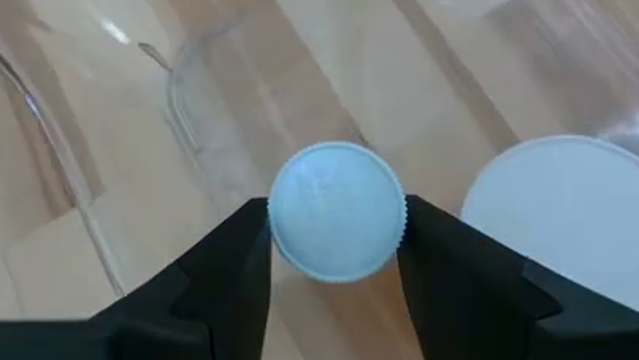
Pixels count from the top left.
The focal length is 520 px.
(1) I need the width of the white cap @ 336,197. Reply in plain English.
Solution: 2.5 cm, roughly.
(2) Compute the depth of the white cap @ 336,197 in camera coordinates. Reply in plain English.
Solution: Maybe 9.2 cm.
